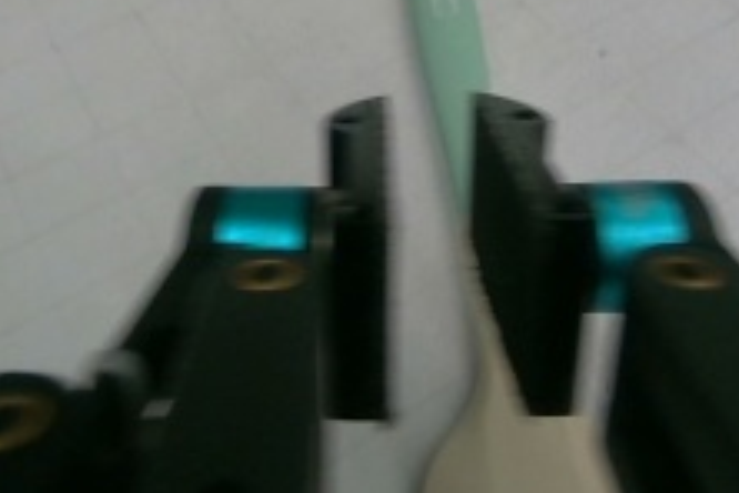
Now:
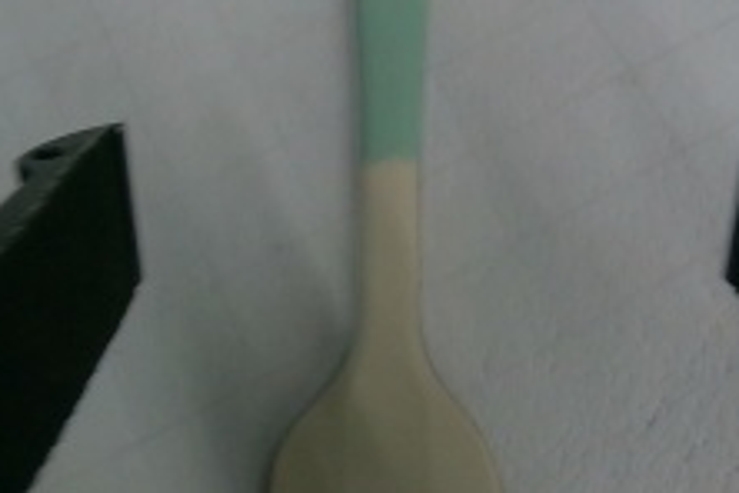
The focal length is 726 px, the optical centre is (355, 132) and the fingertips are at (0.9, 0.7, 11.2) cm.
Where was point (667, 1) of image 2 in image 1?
[689, 82]
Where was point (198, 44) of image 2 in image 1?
[301, 148]
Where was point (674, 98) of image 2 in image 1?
[717, 150]
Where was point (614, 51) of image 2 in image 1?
[655, 121]
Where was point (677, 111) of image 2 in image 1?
[723, 160]
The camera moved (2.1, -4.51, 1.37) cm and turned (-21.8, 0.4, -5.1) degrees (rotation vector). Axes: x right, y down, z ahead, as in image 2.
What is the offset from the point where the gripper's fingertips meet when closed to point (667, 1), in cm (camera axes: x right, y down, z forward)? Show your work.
In image 1: (689, 82)
Lens distortion: small
With the camera's turn undone = (689, 82) rotated by (21.8, -0.4, 5.1) degrees = (732, -182)
Parallax in y = -182 − 1 = -183 px
Pixels from centre = -182 − 132 = -314 px
Depth = (focal length × move down − pixels from centre × move ahead) / parallax = (726 × (-4.51) − (-314) × 1.37) / (-183) = (-3274.26 − (-430.18)) / (-183) = -2844.08 / (-183) = 15.5 cm
Right of the camera = (x − centre x) × depth / focal length = (667 − 355) × 15.5 / 726 = 6.7 cm
Down from the camera = (y − centre y) × depth / focal length = (1 − 132) × 15.5 / 726 = -2.8 cm
From the fingertips = (right, down, depth) − fingertips = (6.7, -2.8, 15.5) − (0.9, 0.7, 11.2) = (5.8, -3.5, 4.3) cm
If I closed now, would that point be between the fingertips? no
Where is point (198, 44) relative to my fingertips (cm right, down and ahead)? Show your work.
In image 1: (301, 148)
Lens distortion: small
With the camera's turn undone = (301, 148) rotated by (21.8, -0.4, 5.1) degrees = (304, -145)
Parallax in y = -145 − 44 = -189 px
Pixels from centre = -145 − 132 = -277 px
Depth = (focal length × move down − pixels from centre × move ahead) / parallax = (726 × (-4.51) − (-277) × 1.37) / (-189) = (-3274.26 − (-379.49)) / (-189) = -2894.77 / (-189) = 15.3 cm
Right of the camera = (x − centre x) × depth / focal length = (198 − 355) × 15.3 / 726 = -3.3 cm
Down from the camera = (y − centre y) × depth / focal length = (44 − 132) × 15.3 / 726 = -1.9 cm
From the fingertips = (right, down, depth) − fingertips = (-3.3, -1.9, 15.3) − (0.9, 0.7, 11.2) = (-4.2, -2.6, 4.1) cm
If I closed now, would that point be between the fingertips? no
